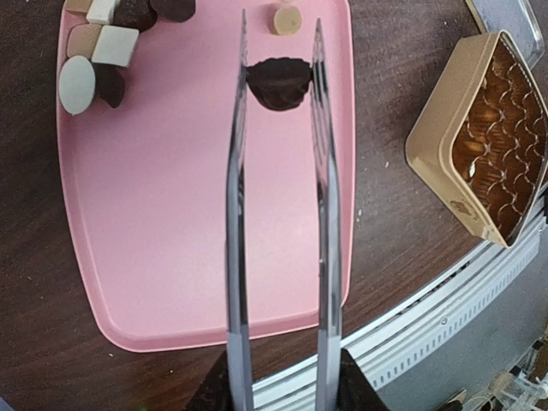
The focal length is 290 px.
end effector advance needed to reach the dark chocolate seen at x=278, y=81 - 53 mm
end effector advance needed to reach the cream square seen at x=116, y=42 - 115 mm
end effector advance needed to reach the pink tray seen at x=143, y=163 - 122 mm
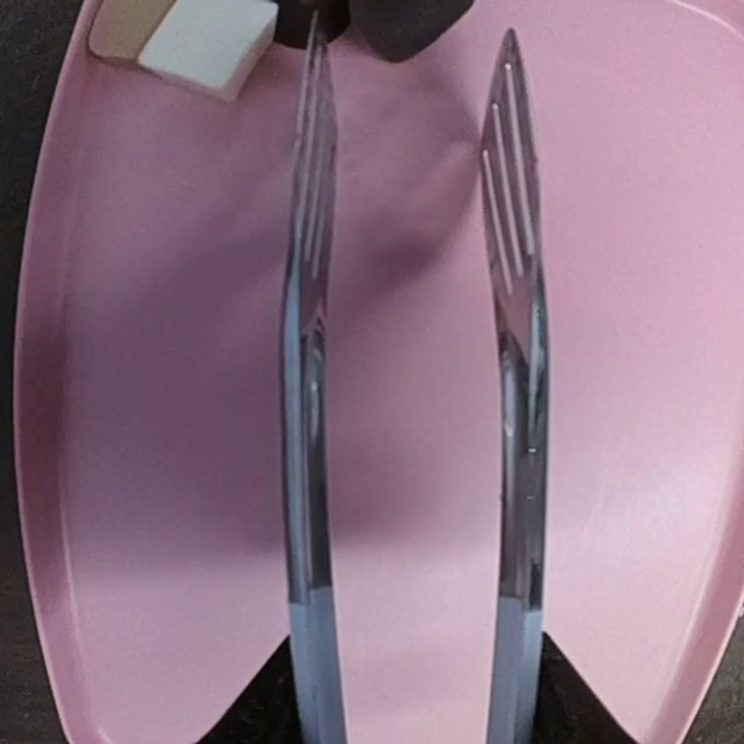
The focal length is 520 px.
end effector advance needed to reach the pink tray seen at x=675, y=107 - 85 mm
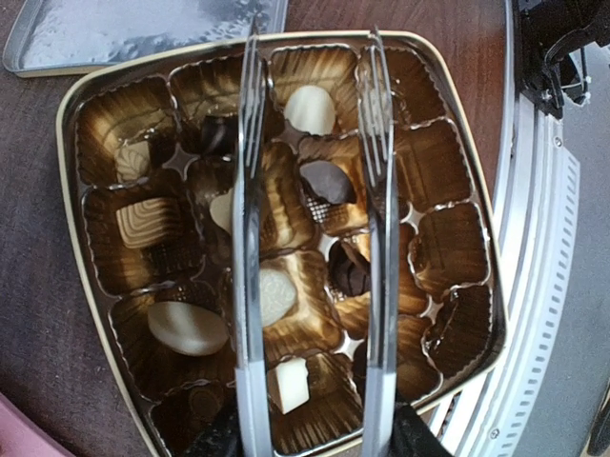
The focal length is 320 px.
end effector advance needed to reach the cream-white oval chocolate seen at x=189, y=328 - 40 mm
